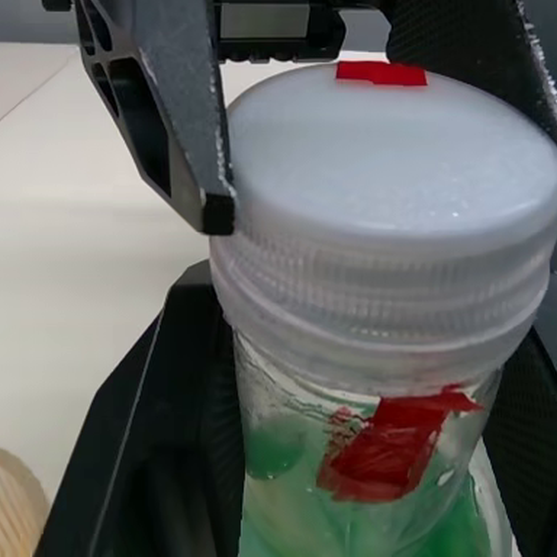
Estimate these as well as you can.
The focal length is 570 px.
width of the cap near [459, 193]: 3.2 cm.
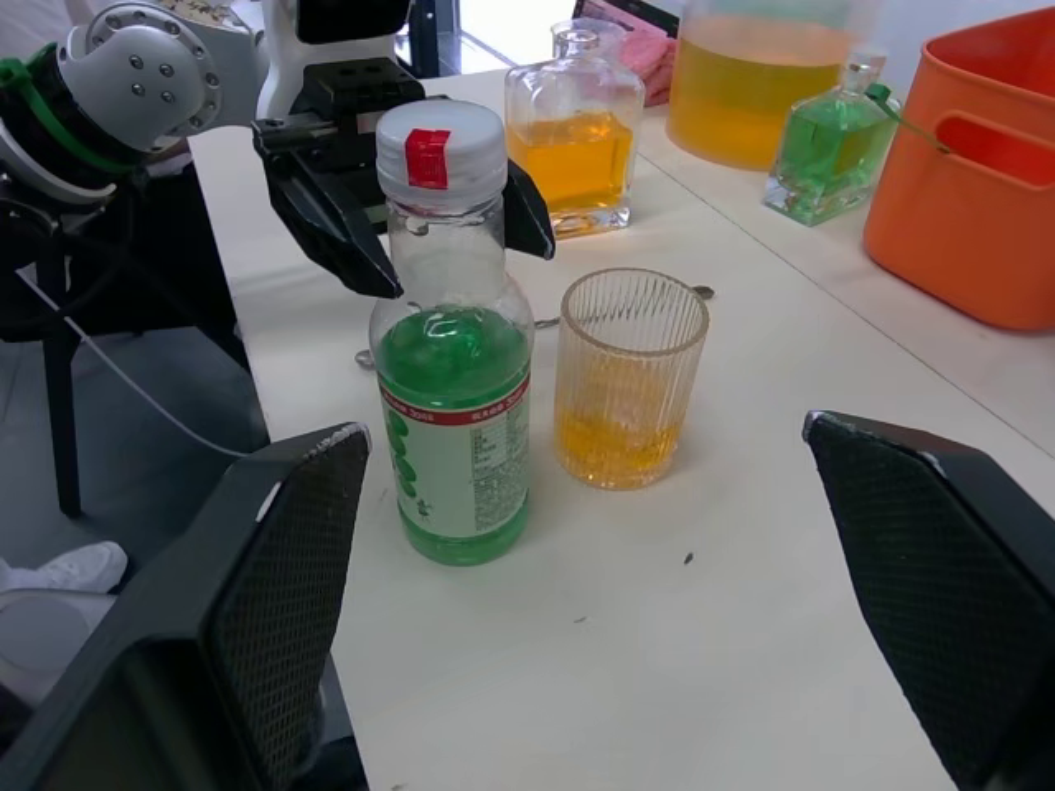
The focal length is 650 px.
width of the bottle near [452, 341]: 5.8 cm.
